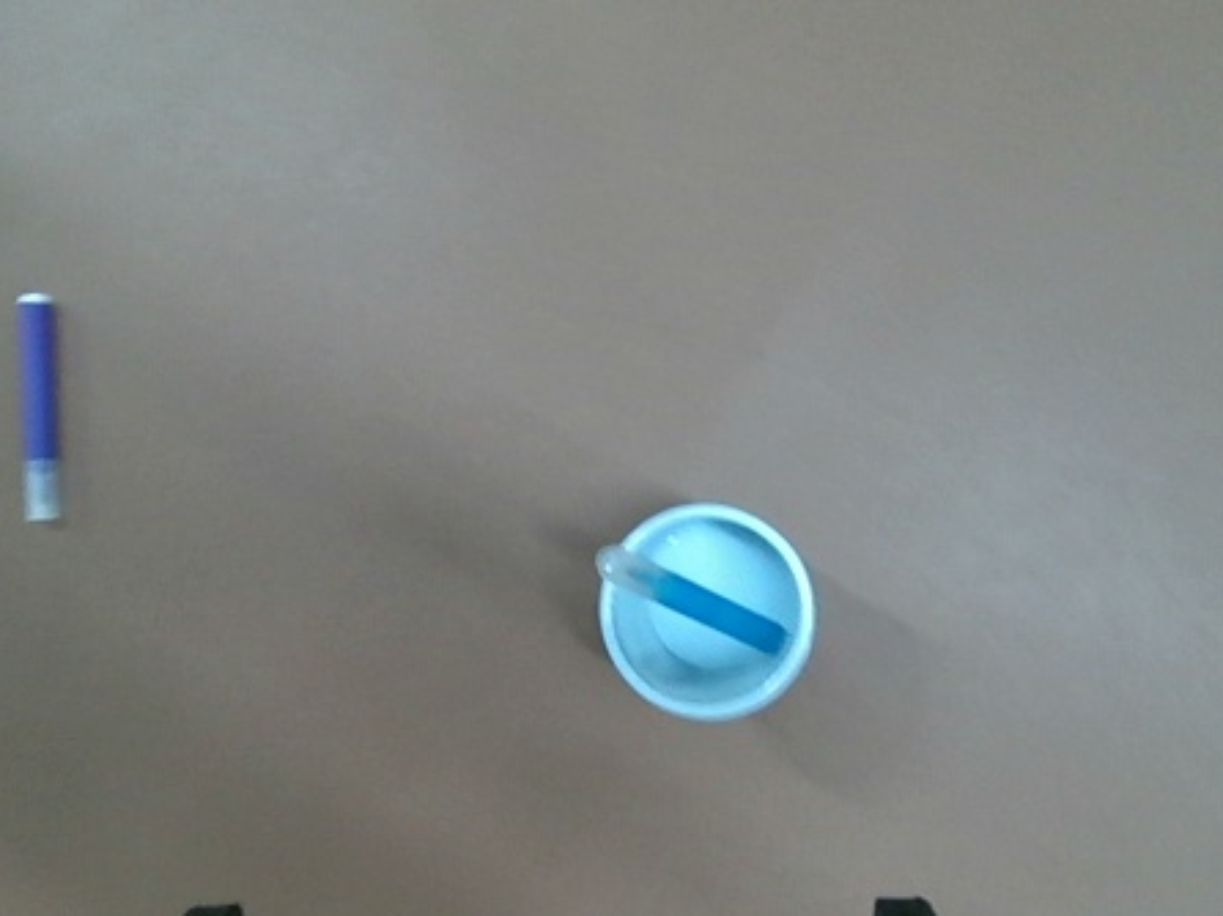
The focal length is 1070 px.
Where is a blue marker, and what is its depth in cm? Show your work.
Position in the image: (37, 319)
Edges: (36, 294), (42, 519)
Size in the image = sqrt((42 - 36)^2 + (519 - 294)^2) = 225 px
Physical size ≈ 13.0 cm
Depth = focal length * physical size / size in the image = 1070 * 13.0 / 225 = 61.8 cm
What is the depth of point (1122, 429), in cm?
50.7
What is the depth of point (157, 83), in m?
0.607
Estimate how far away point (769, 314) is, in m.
0.539
